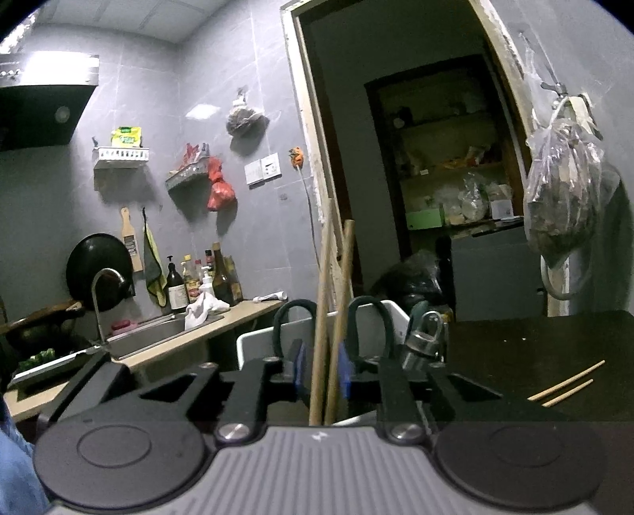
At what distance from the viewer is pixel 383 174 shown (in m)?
2.01

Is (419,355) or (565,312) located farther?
(565,312)

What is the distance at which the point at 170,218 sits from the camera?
49.94 inches

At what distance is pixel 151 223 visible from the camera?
3.882ft

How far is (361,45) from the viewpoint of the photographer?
5.702ft

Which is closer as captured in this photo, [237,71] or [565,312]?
[565,312]

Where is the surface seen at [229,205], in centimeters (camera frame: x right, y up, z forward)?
(-39.2, 29.9, 120.0)

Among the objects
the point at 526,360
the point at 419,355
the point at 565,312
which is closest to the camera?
the point at 419,355

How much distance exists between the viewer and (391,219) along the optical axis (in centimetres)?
204.5

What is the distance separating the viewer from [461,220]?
1851mm

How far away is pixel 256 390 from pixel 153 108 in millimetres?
1630

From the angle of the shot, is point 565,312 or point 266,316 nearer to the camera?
point 565,312

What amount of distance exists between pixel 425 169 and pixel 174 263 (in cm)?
171.8

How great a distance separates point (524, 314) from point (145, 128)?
193.5 cm

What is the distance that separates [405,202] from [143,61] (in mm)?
1961

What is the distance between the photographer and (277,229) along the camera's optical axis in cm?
109.2

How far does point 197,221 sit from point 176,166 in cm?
31.5

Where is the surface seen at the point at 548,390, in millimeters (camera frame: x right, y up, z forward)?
(290, -147, 269)

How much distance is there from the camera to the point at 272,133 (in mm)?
1019

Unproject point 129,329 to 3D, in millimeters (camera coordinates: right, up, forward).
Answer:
(-762, -218, 983)

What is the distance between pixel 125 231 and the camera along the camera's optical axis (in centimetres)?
106.7

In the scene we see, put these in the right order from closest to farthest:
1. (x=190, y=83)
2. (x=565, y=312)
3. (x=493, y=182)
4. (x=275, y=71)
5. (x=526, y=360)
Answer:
(x=526, y=360) → (x=565, y=312) → (x=275, y=71) → (x=190, y=83) → (x=493, y=182)

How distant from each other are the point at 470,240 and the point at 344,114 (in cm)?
151.9
